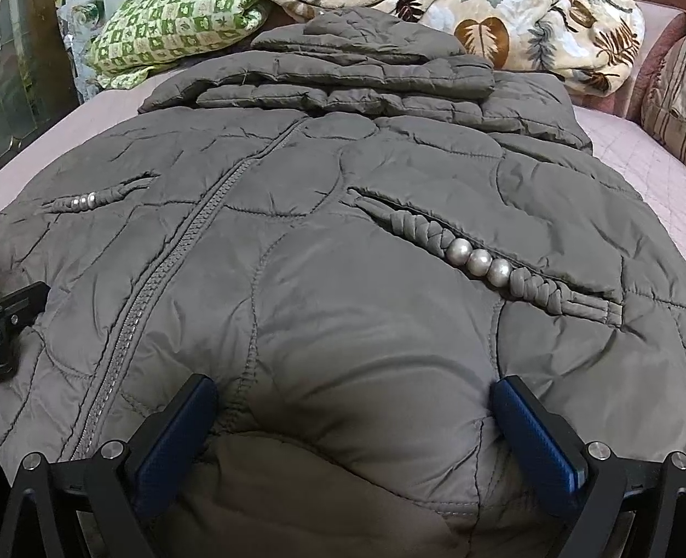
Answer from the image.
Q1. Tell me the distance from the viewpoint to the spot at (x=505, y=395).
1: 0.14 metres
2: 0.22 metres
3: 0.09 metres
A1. 3: 0.09 metres

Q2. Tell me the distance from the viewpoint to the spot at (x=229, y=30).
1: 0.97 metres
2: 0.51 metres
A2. 2: 0.51 metres

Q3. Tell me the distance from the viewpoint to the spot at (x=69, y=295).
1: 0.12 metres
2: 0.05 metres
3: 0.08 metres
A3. 1: 0.12 metres

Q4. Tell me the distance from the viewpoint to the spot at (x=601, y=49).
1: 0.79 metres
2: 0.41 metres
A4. 2: 0.41 metres

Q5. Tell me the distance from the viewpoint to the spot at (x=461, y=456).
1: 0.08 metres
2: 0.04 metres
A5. 1: 0.08 metres

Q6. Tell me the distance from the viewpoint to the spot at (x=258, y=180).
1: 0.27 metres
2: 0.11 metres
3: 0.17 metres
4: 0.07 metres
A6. 3: 0.17 metres

